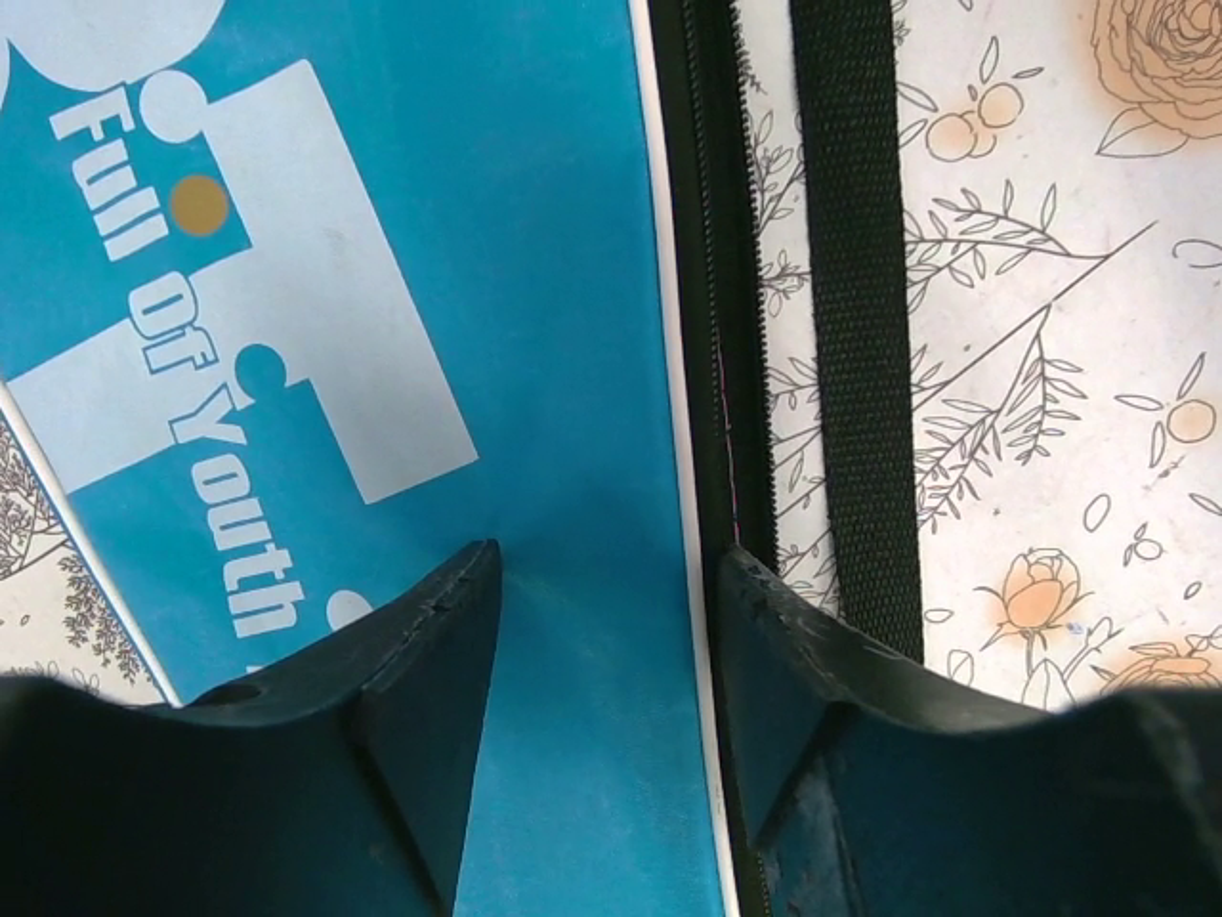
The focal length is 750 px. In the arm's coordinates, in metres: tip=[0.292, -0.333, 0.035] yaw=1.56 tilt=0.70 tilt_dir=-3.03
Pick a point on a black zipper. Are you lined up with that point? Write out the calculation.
Black zipper: at (697, 46)
Where the gripper would land if lowered vertically: (604, 561)
Error right in the image ≈ 0.016 m
Error up in the image ≈ 0.099 m
Image right, in the arm's axes = (cos(yaw), sin(yaw)) = (cos(1.56), sin(1.56)) = (0.011, 1.000)
Image up, in the arm's axes = (-sin(yaw), cos(yaw)) = (-1.000, 0.011)
Move = error right * image right + error up * image up = 0.016 * (0.011, 1.000) + 0.099 * (-1.000, 0.011) = (-0.099, 0.017) m
New position = tip + move = (0.292, -0.333) + (-0.099, 0.017) = (0.193, -0.316) m
Distance to move = sqrt((-0.099)^2 + 0.017^2) = 0.100 m
Lined up (within 0.02 m)? 0.100 >= 0.02, so no
